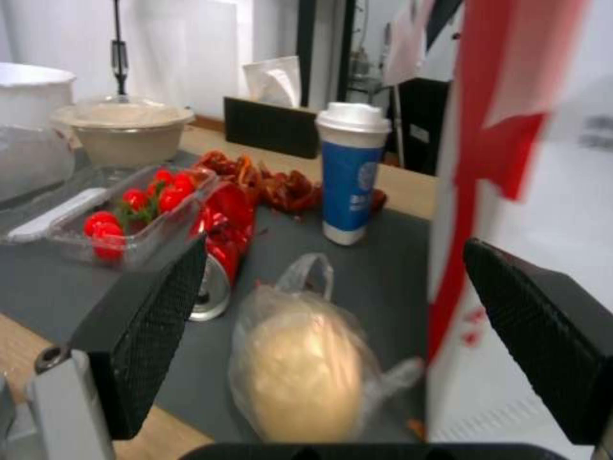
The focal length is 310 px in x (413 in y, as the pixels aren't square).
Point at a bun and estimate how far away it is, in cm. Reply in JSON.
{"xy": [303, 370], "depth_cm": 17.7}
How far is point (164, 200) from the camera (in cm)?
38.5
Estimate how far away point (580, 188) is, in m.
0.133
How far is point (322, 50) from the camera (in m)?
1.036
